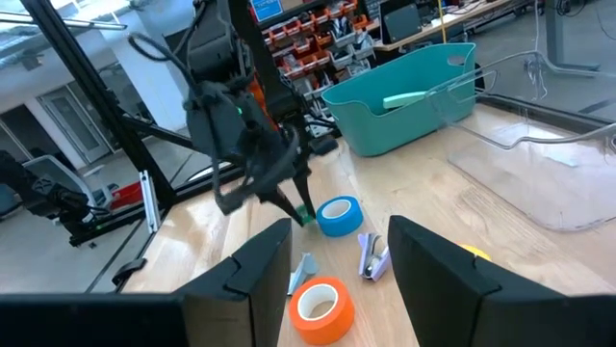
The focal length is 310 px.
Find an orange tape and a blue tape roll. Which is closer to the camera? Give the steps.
Orange tape: pixel (321, 331), depth ≈ 28.1 cm
Blue tape roll: pixel (339, 213), depth ≈ 45.2 cm
Comparison: 28.1 < 45.2
Closer to the camera: orange tape
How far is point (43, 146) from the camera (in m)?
4.626
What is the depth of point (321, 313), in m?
0.311
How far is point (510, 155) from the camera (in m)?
0.434
